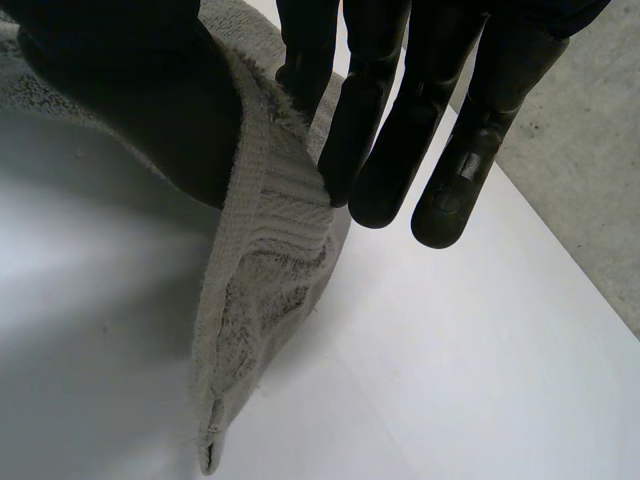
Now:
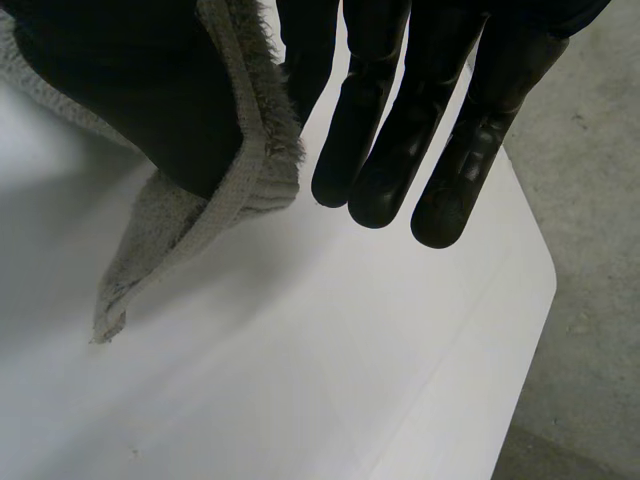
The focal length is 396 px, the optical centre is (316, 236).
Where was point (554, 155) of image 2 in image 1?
[633, 261]
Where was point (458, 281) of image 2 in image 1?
[592, 425]
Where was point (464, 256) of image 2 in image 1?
[586, 391]
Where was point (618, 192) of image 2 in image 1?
out of view
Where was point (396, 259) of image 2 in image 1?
[526, 410]
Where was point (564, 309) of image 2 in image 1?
out of view
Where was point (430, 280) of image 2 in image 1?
[565, 430]
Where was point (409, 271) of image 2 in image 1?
[542, 422]
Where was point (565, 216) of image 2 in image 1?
out of view
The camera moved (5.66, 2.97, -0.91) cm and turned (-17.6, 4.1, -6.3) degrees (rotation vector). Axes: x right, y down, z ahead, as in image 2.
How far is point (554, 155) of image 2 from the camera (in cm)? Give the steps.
In image 1: (633, 261)
Lens distortion: small
With the camera's turn undone = (633, 261) rotated by (17.6, -4.1, 6.3) degrees = (595, 172)
Parallax in x = 595 - 554 = 41 px
Pixels from centre = 595 - 316 = 279 px
Depth = (focal length * move right - pixels from centre * move ahead) / parallax = (396 * 5.66 - 279 * (-0.91)) / 41 = (2241.36 - (-253.89)) / 41 = 2495.25 / 41 = 60.9 cm
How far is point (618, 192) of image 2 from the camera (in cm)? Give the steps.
In image 1: out of view, so can't triangulate
Estimated depth ≈ 56.5 cm
